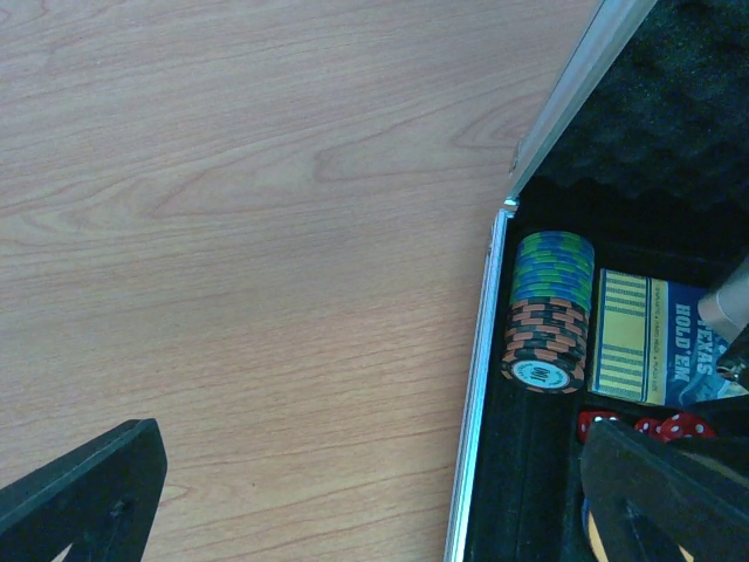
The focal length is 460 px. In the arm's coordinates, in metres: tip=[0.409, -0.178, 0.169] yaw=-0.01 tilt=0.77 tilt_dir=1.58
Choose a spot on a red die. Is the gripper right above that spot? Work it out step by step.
Red die: pixel (685, 424)
Going straight down, the gripper lands at: (378, 445)
Offset right in the image ≈ 0.143 m
Offset up in the image ≈ 0.008 m
Image right, in the arm's axes = (cos(yaw), sin(yaw)) = (cos(-0.01), sin(-0.01)) = (1.000, -0.010)
Image up, in the arm's axes = (-sin(yaw), cos(yaw)) = (0.010, 1.000)
Move = offset right × image right + offset up × image up = 0.143 × (1.000, -0.010) + 0.008 × (0.010, 1.000) = (0.143, 0.007) m
New position = tip + move = (0.409, -0.178) + (0.143, 0.007) = (0.552, -0.171) m
Length of the move = √(0.143² + 0.007²) = 0.143 m
Lined up (within 0.02 m)? 0.143 ≥ 0.02, so no
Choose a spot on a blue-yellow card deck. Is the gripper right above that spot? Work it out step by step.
Blue-yellow card deck: pixel (657, 354)
Going straight down, the gripper lands at: (378, 445)
Offset right in the image ≈ 0.140 m
Offset up in the image ≈ 0.042 m
Image right, in the arm's axes = (cos(yaw), sin(yaw)) = (cos(-0.01), sin(-0.01)) = (1.000, -0.010)
Image up, in the arm's axes = (-sin(yaw), cos(yaw)) = (0.010, 1.000)
Move = offset right × image right + offset up × image up = 0.140 × (1.000, -0.010) + 0.042 × (0.010, 1.000) = (0.140, 0.041) m
New position = tip + move = (0.409, -0.178) + (0.140, 0.041) = (0.549, -0.137) m
Length of the move = √(0.140² + 0.041²) = 0.146 m
Lined up (within 0.02 m)? 0.146 ≥ 0.02, so no
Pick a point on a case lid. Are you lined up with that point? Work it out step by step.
Case lid: pixel (646, 110)
Going straight down, the gripper lands at: (378, 445)
Offset right in the image ≈ 0.106 m
Offset up in the image ≈ 0.123 m
Image right, in the arm's axes = (cos(yaw), sin(yaw)) = (cos(-0.01), sin(-0.01)) = (1.000, -0.010)
Image up, in the arm's axes = (-sin(yaw), cos(yaw)) = (0.010, 1.000)
Move = offset right × image right + offset up × image up = 0.106 × (1.000, -0.010) + 0.123 × (0.010, 1.000) = (0.107, 0.122) m
New position = tip + move = (0.409, -0.178) + (0.107, 0.122) = (0.516, -0.056) m
Length of the move = √(0.107² + 0.122²) = 0.162 m
Lined up (within 0.02 m)? 0.162 ≥ 0.02, so no
